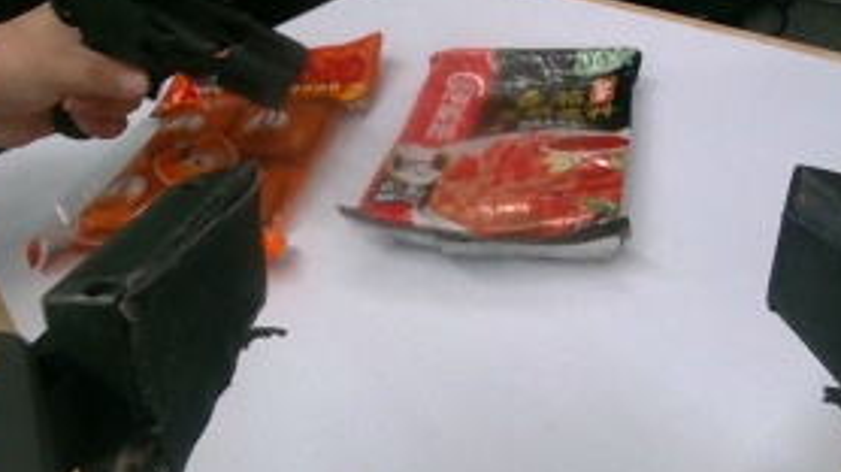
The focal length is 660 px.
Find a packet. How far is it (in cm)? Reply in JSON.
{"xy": [494, 183], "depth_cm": 35.8}
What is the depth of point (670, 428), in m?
0.265
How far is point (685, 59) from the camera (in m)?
0.490
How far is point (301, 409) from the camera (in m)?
0.299
